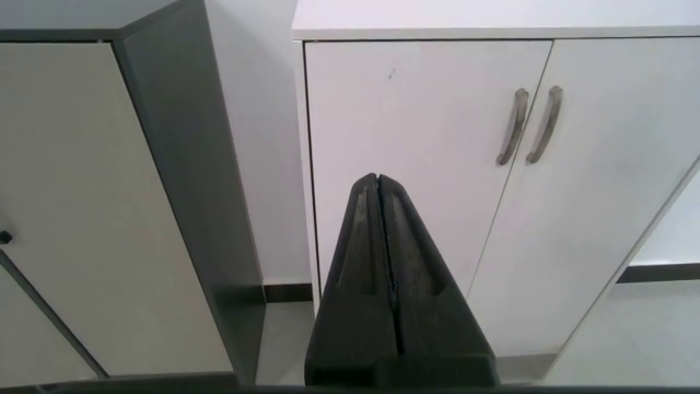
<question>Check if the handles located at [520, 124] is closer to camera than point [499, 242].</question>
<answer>Yes.</answer>
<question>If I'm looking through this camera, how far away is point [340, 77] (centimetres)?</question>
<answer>33.0 cm.</answer>
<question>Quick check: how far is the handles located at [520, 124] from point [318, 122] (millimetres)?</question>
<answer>204 mm.</answer>
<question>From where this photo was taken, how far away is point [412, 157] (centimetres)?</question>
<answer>39.2 cm.</answer>
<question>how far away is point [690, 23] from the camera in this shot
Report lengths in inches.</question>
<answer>12.8 in.</answer>
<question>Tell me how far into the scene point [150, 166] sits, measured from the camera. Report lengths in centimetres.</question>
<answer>38.2 cm.</answer>
